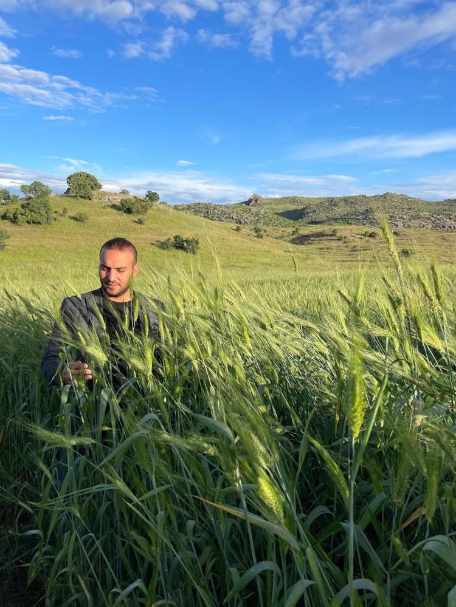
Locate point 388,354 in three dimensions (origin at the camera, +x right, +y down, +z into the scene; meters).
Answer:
(0.70, 0.23, 1.72)

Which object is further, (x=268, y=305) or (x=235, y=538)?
(x=268, y=305)

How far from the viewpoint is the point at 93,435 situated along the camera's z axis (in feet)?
5.76

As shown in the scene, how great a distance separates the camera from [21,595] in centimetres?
150

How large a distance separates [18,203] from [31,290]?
45.1 m

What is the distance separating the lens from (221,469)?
4.24ft

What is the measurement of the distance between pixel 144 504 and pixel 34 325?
2.13 meters

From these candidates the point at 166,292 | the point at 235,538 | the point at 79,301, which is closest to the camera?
the point at 235,538

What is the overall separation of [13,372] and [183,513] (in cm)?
160

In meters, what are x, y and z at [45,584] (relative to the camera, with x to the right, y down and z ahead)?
(-0.65, 1.00, 1.39)

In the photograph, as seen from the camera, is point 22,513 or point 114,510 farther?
point 22,513

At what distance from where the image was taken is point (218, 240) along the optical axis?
4062 cm

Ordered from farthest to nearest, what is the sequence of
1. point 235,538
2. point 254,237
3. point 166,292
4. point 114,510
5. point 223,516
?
point 254,237, point 166,292, point 114,510, point 235,538, point 223,516

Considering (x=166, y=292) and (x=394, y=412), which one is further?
(x=166, y=292)

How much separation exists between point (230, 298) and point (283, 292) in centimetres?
397

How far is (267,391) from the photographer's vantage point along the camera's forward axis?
169cm

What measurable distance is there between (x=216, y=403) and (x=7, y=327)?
8.05ft

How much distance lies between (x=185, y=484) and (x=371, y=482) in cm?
61

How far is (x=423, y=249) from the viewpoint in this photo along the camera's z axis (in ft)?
5.32

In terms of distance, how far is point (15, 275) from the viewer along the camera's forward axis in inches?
637

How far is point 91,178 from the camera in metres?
61.2

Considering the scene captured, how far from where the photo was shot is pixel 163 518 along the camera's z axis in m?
1.04

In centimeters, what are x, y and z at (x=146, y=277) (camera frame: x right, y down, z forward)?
(-58, -18, 281)
